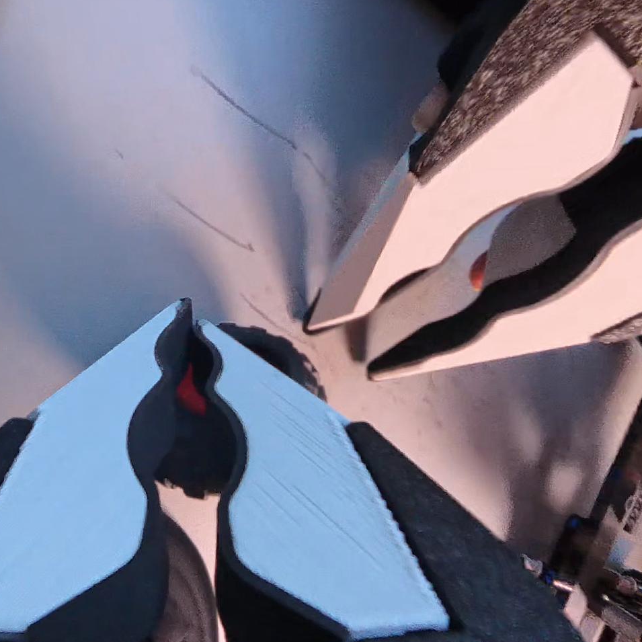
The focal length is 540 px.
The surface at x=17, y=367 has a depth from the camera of 0.143 m.
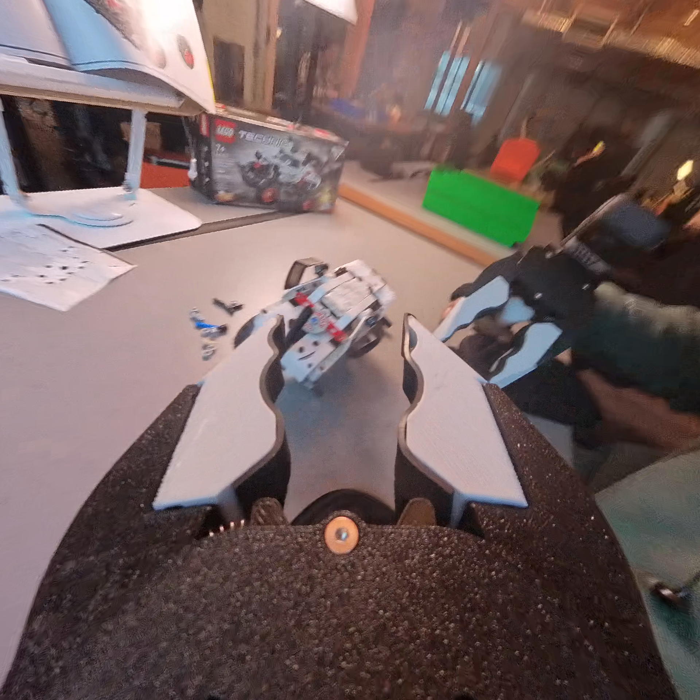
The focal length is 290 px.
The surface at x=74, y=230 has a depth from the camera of 0.374 m.
